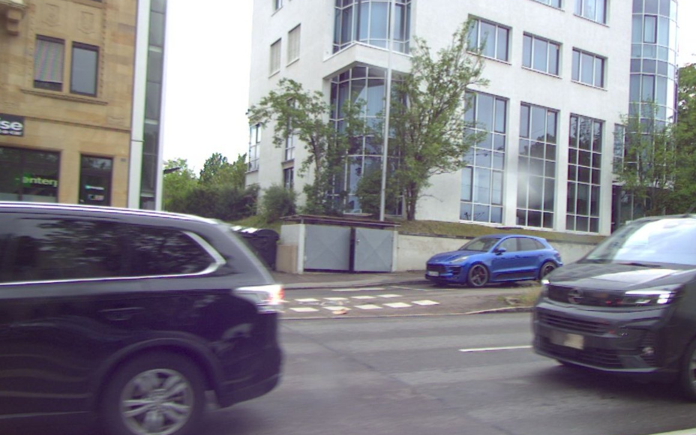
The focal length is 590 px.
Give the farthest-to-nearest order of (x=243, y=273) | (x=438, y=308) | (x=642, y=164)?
1. (x=642, y=164)
2. (x=438, y=308)
3. (x=243, y=273)

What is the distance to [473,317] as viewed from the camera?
34.4ft

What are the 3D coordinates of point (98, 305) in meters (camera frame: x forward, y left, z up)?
(3.76, 1.61, -0.55)

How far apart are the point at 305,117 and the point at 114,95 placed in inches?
284

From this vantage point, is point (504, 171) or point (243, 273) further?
point (504, 171)

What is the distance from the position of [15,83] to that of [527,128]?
74.9ft

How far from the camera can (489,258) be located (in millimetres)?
17612

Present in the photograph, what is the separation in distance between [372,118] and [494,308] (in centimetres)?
1463

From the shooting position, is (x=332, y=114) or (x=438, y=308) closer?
(x=438, y=308)

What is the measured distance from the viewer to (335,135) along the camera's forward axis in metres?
24.2

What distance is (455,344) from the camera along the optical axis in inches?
311

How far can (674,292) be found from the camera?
18.8 feet

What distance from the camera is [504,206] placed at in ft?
96.0

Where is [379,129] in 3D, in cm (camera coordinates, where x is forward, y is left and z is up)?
(2387, -125, 339)

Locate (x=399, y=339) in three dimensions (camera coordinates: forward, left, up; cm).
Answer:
(811, -72, -161)

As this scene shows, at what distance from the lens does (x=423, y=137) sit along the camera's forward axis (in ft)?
71.9

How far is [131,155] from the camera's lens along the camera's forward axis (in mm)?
26166

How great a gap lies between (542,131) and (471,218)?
8.47 m

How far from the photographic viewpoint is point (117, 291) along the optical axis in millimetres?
3842

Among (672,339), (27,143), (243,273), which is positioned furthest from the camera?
(27,143)

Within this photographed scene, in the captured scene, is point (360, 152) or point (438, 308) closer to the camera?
point (438, 308)

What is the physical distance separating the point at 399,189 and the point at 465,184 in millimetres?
3756

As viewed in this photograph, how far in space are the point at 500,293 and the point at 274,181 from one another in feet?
51.5
